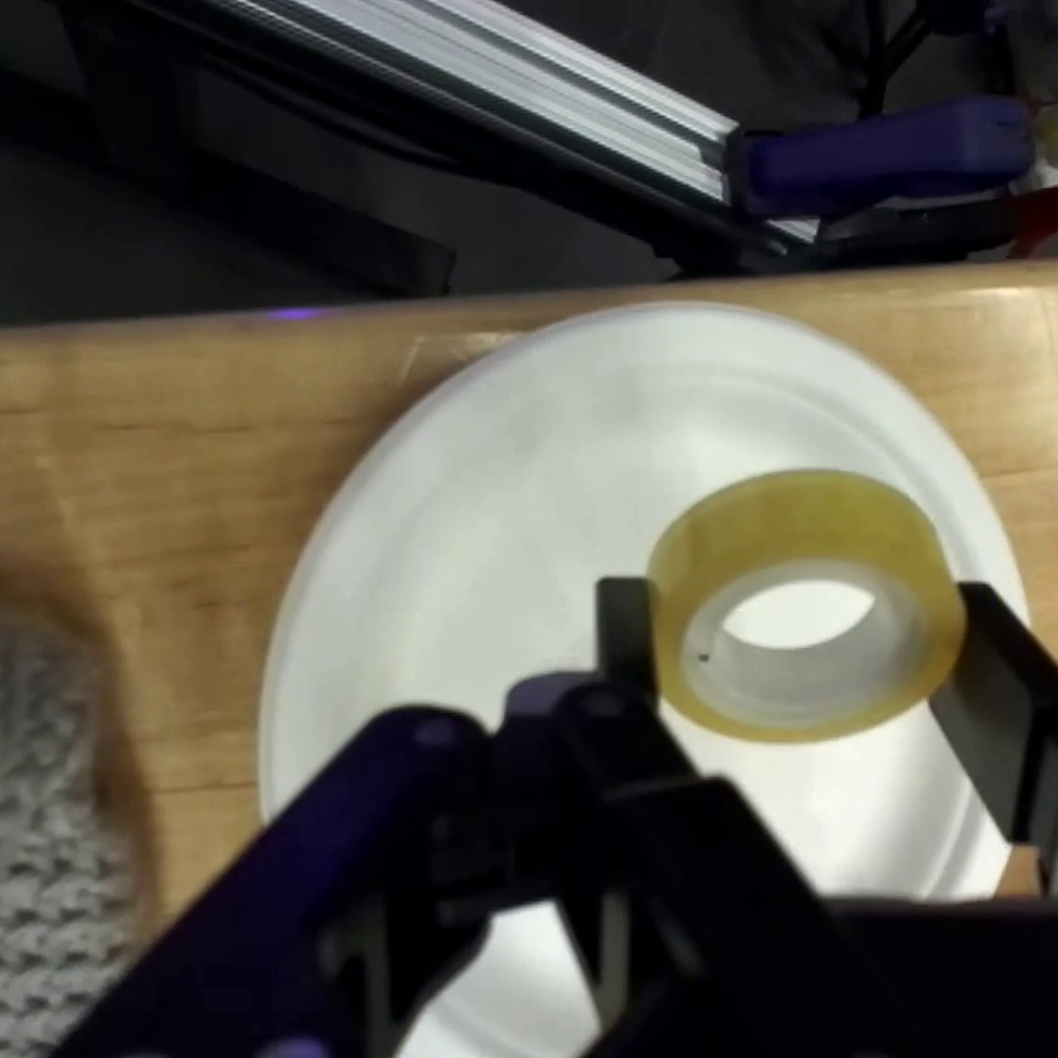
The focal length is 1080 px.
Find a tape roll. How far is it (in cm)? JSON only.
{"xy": [803, 516], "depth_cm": 14.9}
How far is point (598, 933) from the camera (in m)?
0.109
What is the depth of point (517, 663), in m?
0.197
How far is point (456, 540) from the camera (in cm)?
18.7
